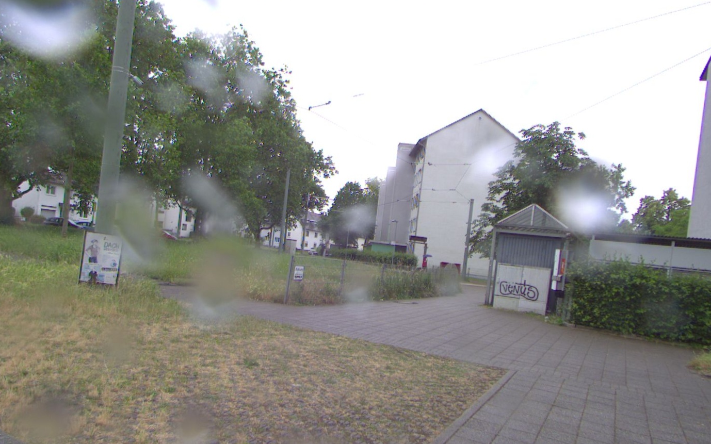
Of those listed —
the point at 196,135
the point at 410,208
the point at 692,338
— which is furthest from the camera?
the point at 410,208

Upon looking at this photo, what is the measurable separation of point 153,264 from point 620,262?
1351 cm

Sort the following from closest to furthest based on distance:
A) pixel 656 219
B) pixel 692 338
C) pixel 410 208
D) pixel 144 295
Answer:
pixel 144 295
pixel 692 338
pixel 410 208
pixel 656 219

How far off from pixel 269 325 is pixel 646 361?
258 inches

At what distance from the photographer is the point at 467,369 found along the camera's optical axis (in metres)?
6.88

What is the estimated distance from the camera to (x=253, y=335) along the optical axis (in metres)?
7.45

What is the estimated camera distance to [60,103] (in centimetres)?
2095

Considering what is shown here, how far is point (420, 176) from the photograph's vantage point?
58897 millimetres

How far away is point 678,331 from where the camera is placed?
1177cm

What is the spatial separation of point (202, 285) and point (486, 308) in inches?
330

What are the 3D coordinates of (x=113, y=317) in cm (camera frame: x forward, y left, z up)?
(748, 369, -139)

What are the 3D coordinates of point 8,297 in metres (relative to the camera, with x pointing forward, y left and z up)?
(6.99, 5.00, -1.03)

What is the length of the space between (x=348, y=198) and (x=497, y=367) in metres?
69.1

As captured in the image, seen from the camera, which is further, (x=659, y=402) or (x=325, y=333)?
(x=325, y=333)

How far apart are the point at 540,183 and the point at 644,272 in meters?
27.7

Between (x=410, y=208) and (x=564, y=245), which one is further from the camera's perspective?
(x=410, y=208)

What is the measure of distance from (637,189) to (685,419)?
70922mm

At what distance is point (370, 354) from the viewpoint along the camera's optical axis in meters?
7.22

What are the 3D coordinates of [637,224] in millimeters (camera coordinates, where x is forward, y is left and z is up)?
(74124, -39409, -420)

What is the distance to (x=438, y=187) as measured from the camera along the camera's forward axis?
2194 inches

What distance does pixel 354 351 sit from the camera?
7191 mm

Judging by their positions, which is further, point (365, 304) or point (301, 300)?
point (365, 304)

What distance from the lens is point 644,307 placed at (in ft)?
39.6
